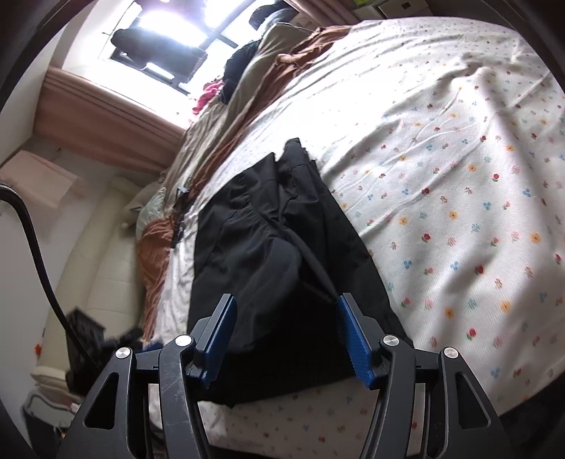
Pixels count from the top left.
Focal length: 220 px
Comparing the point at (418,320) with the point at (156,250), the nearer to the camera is the point at (418,320).
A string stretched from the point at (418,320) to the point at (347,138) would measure 239 millimetres.
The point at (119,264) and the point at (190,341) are 1538 millimetres apart.
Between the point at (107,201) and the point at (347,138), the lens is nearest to the point at (347,138).
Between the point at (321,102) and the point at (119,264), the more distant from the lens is the point at (119,264).
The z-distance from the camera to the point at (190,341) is 76 millimetres.
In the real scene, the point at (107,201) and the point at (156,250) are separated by 944 millimetres, point to point.
